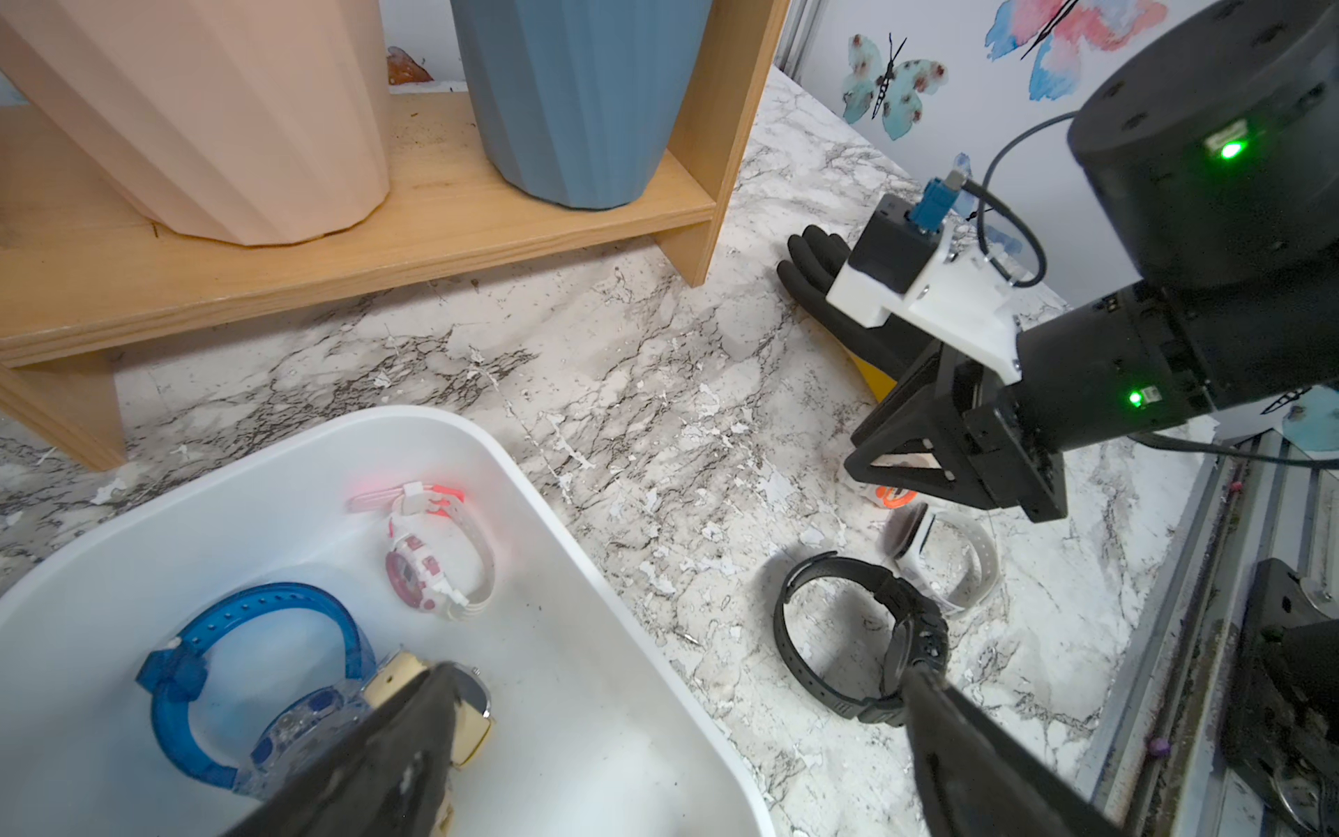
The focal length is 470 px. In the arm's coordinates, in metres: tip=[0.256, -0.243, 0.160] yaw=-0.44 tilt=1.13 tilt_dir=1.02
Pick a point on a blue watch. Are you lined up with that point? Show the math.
Blue watch: pixel (323, 713)
Going straight down, the gripper lands at: (599, 754)
Offset right in the image ≈ -0.102 m
Offset up in the image ≈ 0.007 m
Image right, in the arm's axes = (cos(yaw), sin(yaw)) = (cos(-0.44), sin(-0.44)) = (0.905, -0.426)
Image up, in the arm's axes = (-sin(yaw), cos(yaw)) = (0.426, 0.905)
Move = offset right × image right + offset up × image up = -0.102 × (0.905, -0.426) + 0.007 × (0.426, 0.905) = (-0.089, 0.050) m
Goal = tip + move = (0.256, -0.243) + (-0.089, 0.050) = (0.167, -0.193) m
Length of the move = √((-0.089)² + 0.050²) = 0.102 m
Lined up (within 0.02 m)? 0.102 ≥ 0.02, so no
